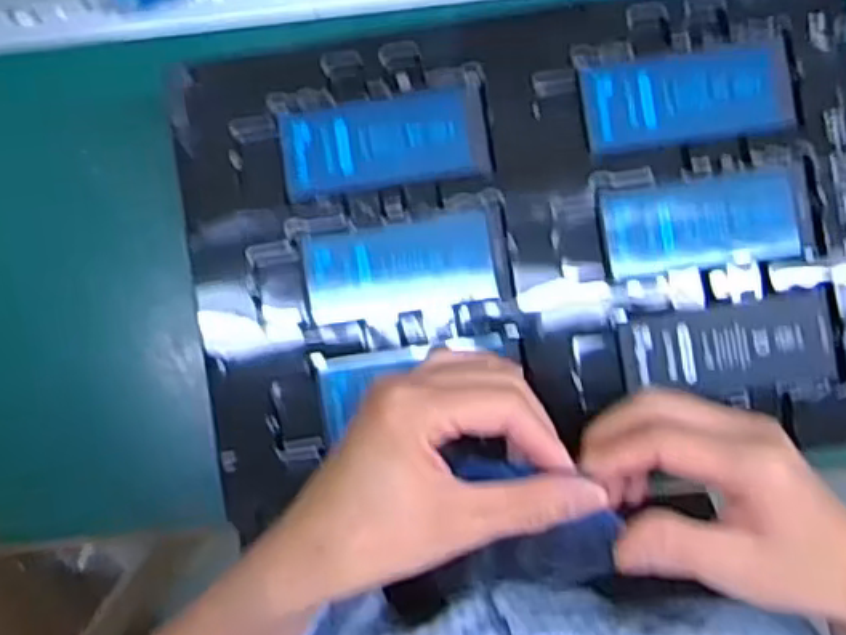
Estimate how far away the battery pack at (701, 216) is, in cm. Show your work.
Opposite edges: (602, 235), (801, 210)
Real span ≈ 9.8 cm
Span in the image = √((801 − 602)² + (235 − 210)²) = 201 px
Focal length ≈ 910 px
Distance from the camera = focal length × real span / span in the image = 910 × 9.8 / 201 = 44.4 cm
